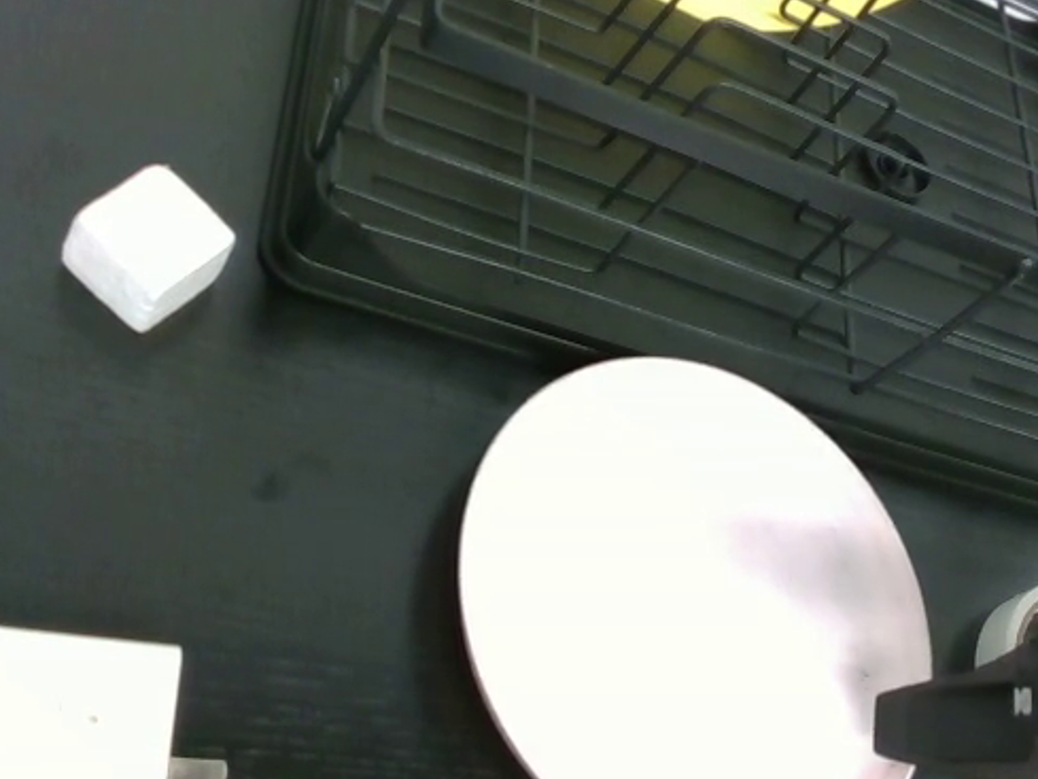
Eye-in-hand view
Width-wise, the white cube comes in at 0.047 metres.
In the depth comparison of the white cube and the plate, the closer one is the white cube.
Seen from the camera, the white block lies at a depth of 0.336 metres.
